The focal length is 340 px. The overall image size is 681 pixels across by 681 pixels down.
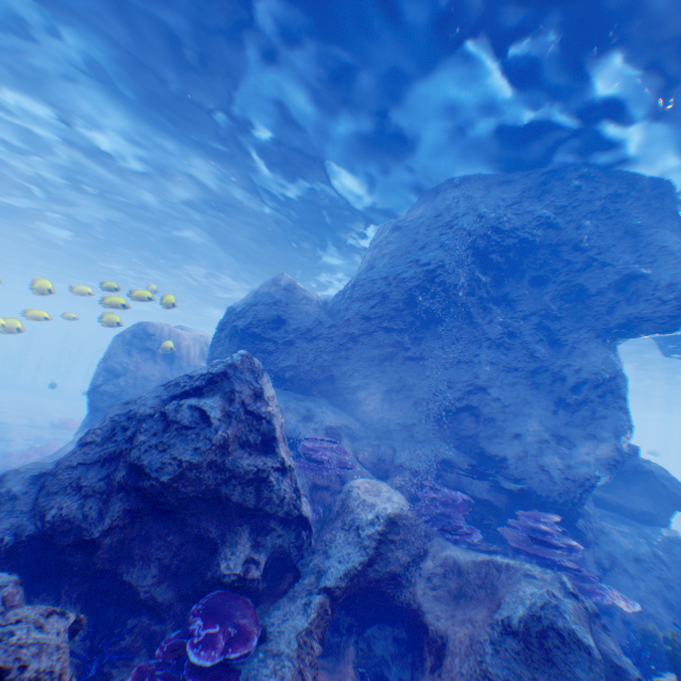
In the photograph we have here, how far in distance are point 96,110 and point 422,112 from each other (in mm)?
10813

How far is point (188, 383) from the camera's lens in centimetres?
546

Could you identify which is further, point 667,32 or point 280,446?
point 667,32

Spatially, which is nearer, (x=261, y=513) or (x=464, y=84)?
(x=261, y=513)

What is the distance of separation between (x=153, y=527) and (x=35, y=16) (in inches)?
499

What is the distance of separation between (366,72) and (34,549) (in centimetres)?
1105

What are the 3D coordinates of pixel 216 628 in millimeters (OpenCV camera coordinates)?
(-1315, 3054, 3613)

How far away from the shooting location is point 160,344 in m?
12.6

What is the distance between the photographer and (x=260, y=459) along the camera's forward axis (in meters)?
5.02

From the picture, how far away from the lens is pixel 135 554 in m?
4.35

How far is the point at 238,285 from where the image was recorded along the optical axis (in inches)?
1078

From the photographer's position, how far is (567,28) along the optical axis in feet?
22.3

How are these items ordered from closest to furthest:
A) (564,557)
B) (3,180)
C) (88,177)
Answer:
(564,557) < (88,177) < (3,180)

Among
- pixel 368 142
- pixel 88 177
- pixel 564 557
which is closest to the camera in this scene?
pixel 564 557

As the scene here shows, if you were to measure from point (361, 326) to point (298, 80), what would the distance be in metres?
6.77

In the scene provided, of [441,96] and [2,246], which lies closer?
[441,96]

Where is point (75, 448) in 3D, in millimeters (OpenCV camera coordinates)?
(-3917, 1593, 5023)

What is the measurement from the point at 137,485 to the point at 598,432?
10295 mm

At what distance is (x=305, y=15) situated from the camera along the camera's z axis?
24.5 feet

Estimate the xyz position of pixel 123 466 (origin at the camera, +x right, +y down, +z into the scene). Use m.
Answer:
(-2.72, 1.59, 4.28)

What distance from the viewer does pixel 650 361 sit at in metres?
26.1

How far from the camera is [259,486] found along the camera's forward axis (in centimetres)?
488

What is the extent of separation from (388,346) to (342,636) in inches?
260
